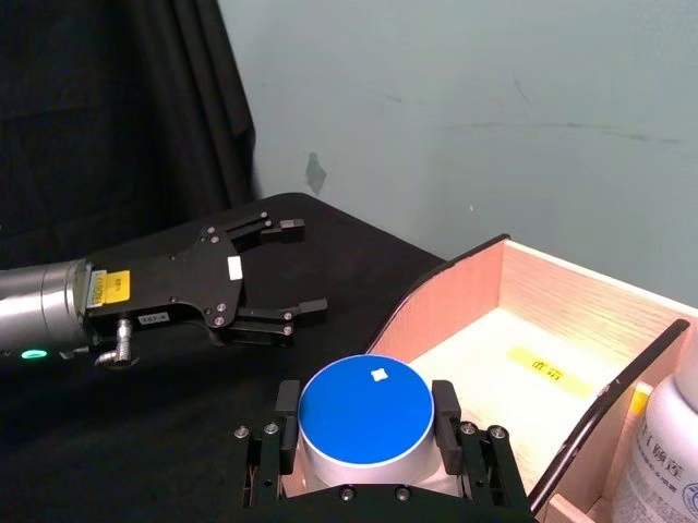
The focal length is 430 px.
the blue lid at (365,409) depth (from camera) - 0.152 metres
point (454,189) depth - 0.483 metres
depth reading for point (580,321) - 0.255 metres
